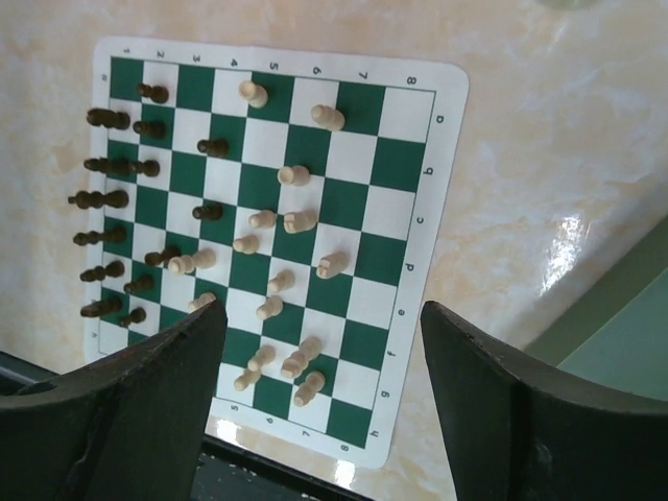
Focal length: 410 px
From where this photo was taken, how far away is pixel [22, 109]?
~41.2 cm

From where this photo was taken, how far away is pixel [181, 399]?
~10.3 cm

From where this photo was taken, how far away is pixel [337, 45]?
~30.9 cm

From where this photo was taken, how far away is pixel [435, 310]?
~13.2 cm

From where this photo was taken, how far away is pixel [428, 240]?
~31.0 cm

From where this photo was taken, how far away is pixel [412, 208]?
~31.0 cm

